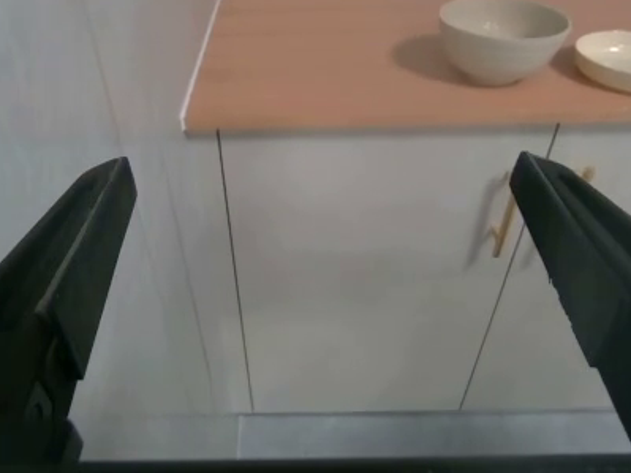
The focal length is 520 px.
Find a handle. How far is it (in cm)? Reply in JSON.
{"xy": [498, 233], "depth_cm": 65.4}
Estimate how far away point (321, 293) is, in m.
0.736
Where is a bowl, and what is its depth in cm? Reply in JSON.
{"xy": [487, 51], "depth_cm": 53.7}
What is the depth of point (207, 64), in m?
0.610
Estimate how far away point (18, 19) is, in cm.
22.5
